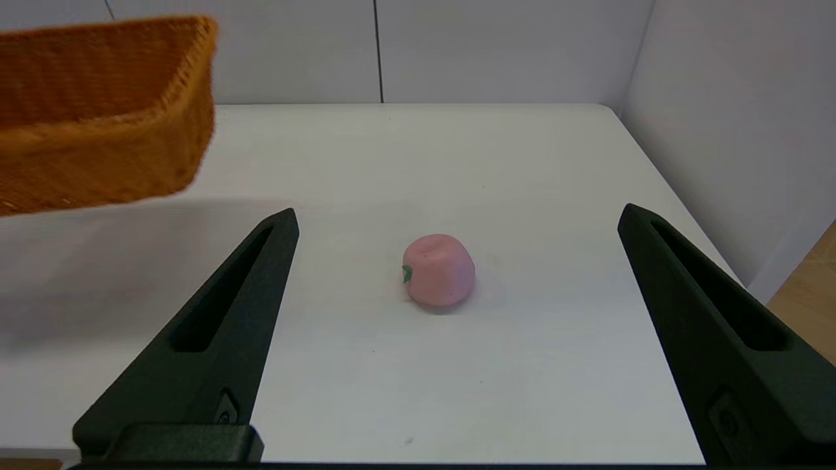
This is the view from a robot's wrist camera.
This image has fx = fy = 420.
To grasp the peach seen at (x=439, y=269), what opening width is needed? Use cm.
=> 5.7
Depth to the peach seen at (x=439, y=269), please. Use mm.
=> 326
